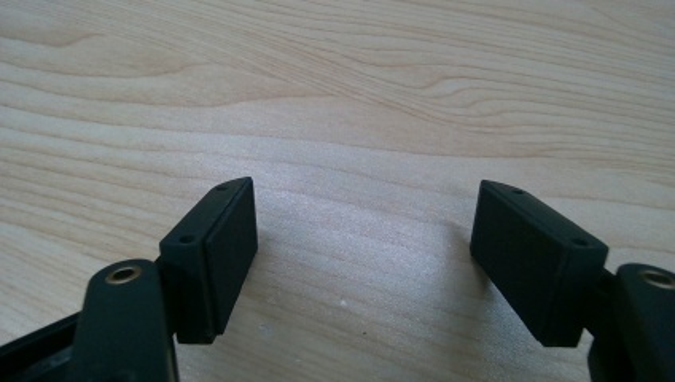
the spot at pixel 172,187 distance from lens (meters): 0.115
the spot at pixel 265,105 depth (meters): 0.131
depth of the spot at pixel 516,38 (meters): 0.151
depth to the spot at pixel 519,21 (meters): 0.156
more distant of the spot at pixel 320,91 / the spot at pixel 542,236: spot at pixel 320,91
